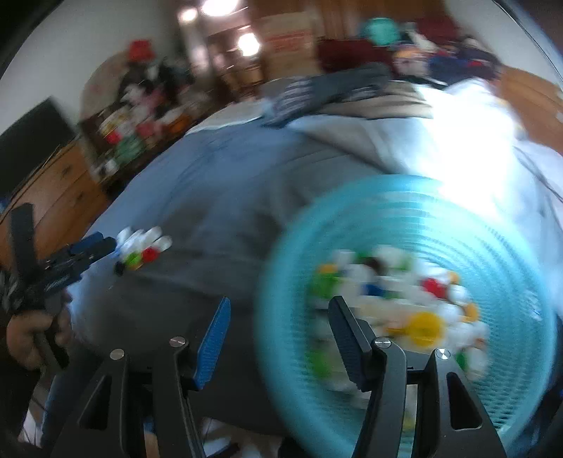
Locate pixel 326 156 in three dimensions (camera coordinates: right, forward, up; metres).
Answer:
(0.136, 0.551, 0.238)

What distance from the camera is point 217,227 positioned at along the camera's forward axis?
401 mm

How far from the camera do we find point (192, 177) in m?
0.579

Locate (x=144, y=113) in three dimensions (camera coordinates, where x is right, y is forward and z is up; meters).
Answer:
(-1.038, 1.236, 1.019)

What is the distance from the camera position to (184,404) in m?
0.045

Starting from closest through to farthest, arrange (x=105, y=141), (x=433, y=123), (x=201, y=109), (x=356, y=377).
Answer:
(x=356, y=377) < (x=433, y=123) < (x=105, y=141) < (x=201, y=109)

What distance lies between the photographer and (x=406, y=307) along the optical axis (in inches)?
7.28

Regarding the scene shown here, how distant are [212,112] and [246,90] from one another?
236.3 cm

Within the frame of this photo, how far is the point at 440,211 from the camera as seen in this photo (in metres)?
0.249

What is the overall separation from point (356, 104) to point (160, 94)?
1.643m

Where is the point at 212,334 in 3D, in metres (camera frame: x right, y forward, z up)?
(-0.028, 0.084, -0.039)

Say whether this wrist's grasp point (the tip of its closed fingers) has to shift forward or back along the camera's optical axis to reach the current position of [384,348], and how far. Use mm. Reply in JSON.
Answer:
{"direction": "back", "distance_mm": 62}

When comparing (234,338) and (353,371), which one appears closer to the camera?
(353,371)

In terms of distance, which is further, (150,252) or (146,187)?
(146,187)

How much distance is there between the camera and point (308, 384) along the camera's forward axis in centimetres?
15.1

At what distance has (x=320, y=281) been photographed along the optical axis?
0.226 meters

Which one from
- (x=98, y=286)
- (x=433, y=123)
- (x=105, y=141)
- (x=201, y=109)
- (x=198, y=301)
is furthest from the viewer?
(x=201, y=109)

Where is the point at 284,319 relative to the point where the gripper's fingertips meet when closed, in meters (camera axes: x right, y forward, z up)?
(0.005, 0.038, -0.025)

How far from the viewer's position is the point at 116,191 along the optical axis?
3.744 feet

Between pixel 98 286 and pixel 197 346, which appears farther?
pixel 98 286

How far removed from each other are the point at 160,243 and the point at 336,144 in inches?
21.26

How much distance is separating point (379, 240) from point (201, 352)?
0.286 metres

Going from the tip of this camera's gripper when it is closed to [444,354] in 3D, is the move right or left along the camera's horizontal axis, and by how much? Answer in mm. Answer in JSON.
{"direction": "right", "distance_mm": 64}

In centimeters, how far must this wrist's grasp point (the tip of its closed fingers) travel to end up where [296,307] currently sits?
7.5

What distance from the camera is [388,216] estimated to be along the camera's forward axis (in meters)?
0.277

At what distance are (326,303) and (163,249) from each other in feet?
1.039

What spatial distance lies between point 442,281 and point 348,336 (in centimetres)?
23.6
